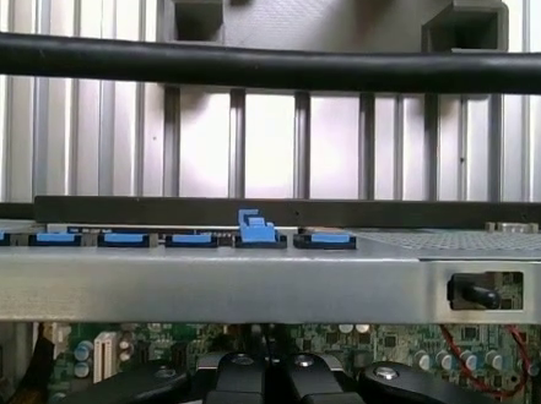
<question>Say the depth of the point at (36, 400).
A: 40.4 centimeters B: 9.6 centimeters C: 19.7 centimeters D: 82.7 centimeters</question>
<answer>C</answer>
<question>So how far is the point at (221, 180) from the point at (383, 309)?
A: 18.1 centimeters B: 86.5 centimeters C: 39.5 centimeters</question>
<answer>A</answer>
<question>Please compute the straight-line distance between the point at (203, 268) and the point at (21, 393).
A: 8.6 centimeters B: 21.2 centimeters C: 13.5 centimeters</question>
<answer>C</answer>
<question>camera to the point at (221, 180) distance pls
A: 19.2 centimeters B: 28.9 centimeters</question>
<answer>B</answer>
